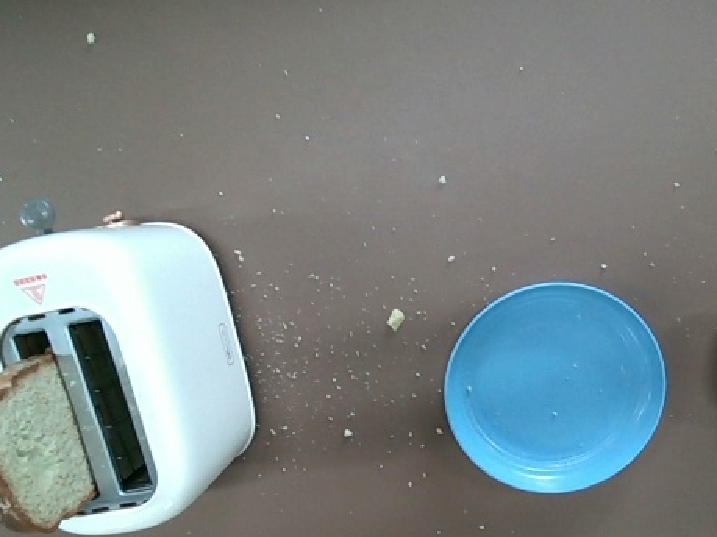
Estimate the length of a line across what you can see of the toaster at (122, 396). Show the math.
Real size ≈ 21.4 cm
Opposite edges: (75, 231), (159, 524)
Size in pixels = √((159 − 75)² + (524 − 231)²) = 305 px
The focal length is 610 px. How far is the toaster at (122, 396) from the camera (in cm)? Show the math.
Distance from the camera = focal length × real size / size in pixels = 610 × 21.4 / 305 = 42.8 cm
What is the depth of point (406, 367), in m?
0.569
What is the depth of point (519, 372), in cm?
55.6
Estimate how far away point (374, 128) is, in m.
0.524
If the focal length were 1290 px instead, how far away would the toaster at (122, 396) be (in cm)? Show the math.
Distance from the camera = focal length × real size / size in pixels = 1290 × 21.4 / 305 = 90.5 cm
